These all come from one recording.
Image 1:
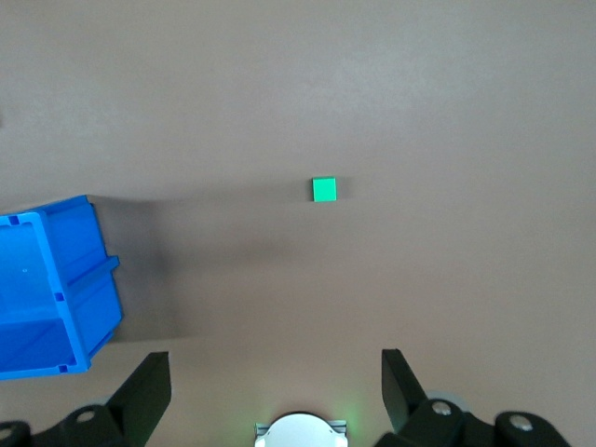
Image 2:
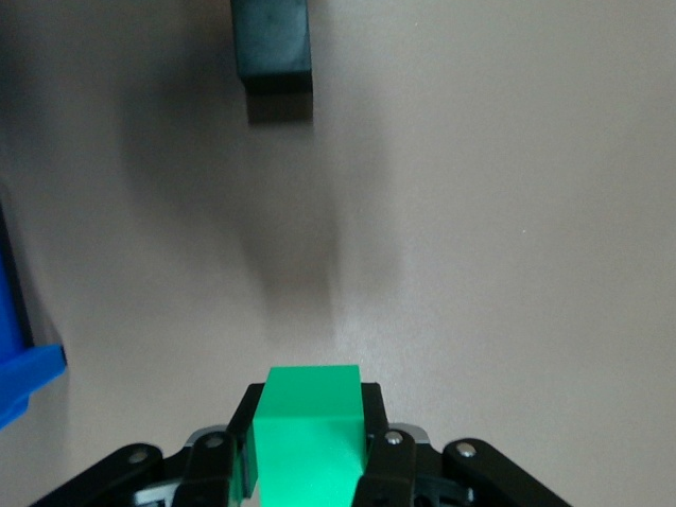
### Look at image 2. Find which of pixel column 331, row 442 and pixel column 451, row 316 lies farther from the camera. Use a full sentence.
Looking at pixel column 331, row 442 and pixel column 451, row 316, the one further back is pixel column 451, row 316.

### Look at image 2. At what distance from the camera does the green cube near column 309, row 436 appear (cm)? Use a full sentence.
In camera coordinates, the green cube near column 309, row 436 has a depth of 12.3 cm.

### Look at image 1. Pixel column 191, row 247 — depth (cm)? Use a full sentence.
Relative to the camera, pixel column 191, row 247 sits at a depth of 64.2 cm.

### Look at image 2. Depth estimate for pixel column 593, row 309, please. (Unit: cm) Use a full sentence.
From where the picture was taken, pixel column 593, row 309 is about 24.4 cm away.

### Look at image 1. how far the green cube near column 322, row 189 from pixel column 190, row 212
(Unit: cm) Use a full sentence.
Pixel column 190, row 212 lies at a distance from the green cube near column 322, row 189 of about 23.4 cm.

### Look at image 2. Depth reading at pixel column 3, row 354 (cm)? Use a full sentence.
The z-distance from the camera to pixel column 3, row 354 is 21.6 cm.

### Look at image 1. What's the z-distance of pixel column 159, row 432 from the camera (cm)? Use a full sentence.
From the look of it, pixel column 159, row 432 is 76.3 cm from the camera.

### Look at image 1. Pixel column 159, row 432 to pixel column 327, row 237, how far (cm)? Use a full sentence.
The 3D distance between pixel column 159, row 432 and pixel column 327, row 237 comes to 56.5 cm.

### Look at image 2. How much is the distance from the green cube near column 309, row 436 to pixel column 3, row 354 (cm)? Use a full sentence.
The estimated distance from pixel column 3, row 354 to the green cube near column 309, row 436 is 19.2 cm.

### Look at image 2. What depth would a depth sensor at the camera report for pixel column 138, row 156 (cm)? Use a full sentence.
From where the picture was taken, pixel column 138, row 156 is about 22.6 cm away.

